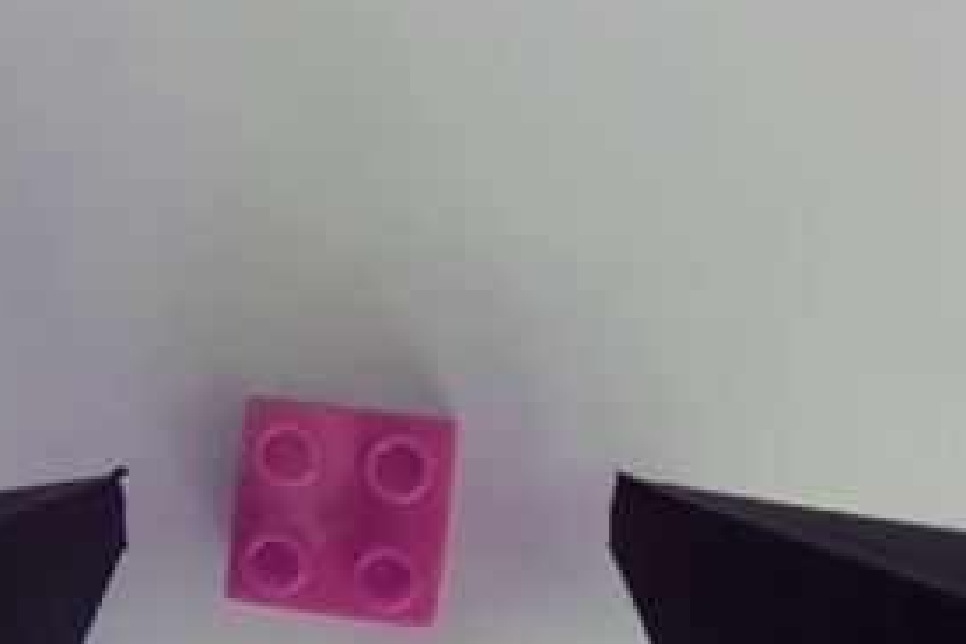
The true width of the brick located at (344, 509) is 3 cm.
Looking through the camera, the brick located at (344, 509) is about 11 cm away.
